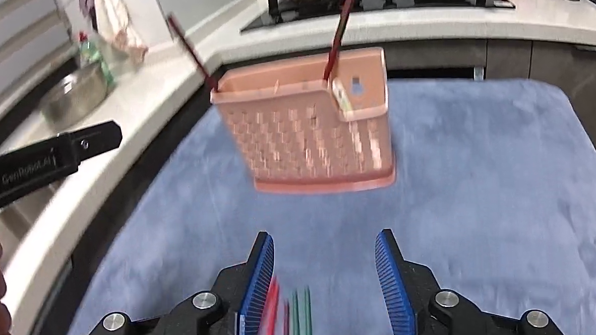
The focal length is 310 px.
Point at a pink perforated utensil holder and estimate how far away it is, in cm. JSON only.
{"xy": [295, 137], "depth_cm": 33.5}
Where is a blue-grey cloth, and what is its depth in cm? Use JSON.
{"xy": [502, 197], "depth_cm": 31.2}
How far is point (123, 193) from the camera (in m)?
0.496
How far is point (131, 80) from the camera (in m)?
0.790
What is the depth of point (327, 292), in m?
0.285
